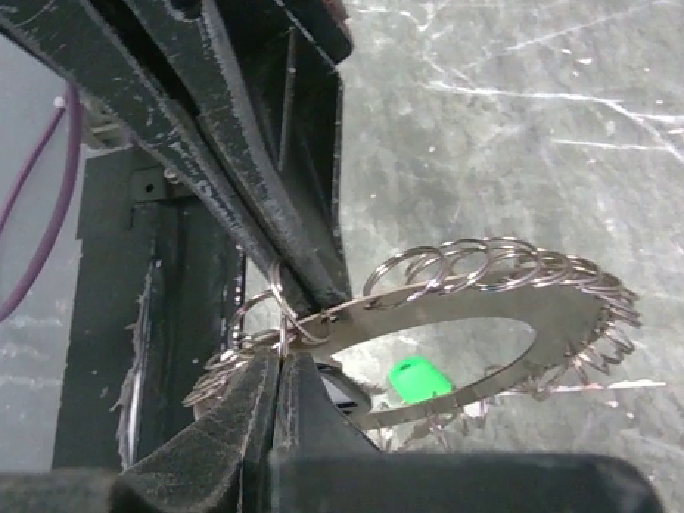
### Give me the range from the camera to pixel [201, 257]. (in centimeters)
40.2 centimetres or so.

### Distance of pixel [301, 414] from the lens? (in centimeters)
Approximately 9.9 centimetres.

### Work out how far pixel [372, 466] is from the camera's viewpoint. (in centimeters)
Depth: 3.5 centimetres.

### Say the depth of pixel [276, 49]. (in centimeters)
It's roughly 17.9 centimetres from the lens.

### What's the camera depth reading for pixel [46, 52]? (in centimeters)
Around 14.6 centimetres.

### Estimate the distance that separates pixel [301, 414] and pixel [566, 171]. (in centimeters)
Looks like 30.2 centimetres.

